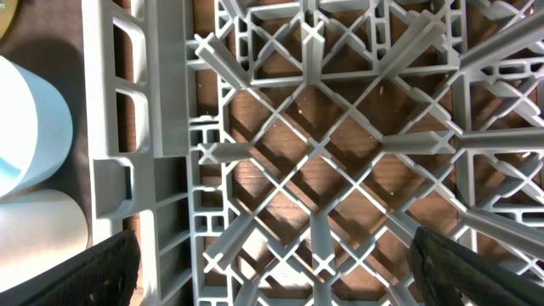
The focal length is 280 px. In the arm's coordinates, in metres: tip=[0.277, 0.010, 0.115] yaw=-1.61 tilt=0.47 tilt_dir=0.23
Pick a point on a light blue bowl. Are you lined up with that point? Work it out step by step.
Light blue bowl: pixel (36, 131)
Going straight down, the gripper lands at: (289, 203)
Gap right in the image ~ -0.182 m
Gap up in the image ~ 0.050 m
Image right, in the arm's axes = (cos(yaw), sin(yaw)) = (cos(-1.61), sin(-1.61)) = (-0.039, -0.999)
Image up, in the arm's axes = (-sin(yaw), cos(yaw)) = (0.999, -0.039)
Move = gap right * image right + gap up * image up = -0.182 * (-0.039, -0.999) + 0.050 * (0.999, -0.039) = (0.057, 0.180) m
Goal = tip + move = (0.277, 0.010) + (0.057, 0.180) = (0.334, 0.190) m
Distance to move = sqrt(0.057**2 + 0.180**2) = 0.189 m
Lined up (within 0.02 m)? 0.189 >= 0.02, so no
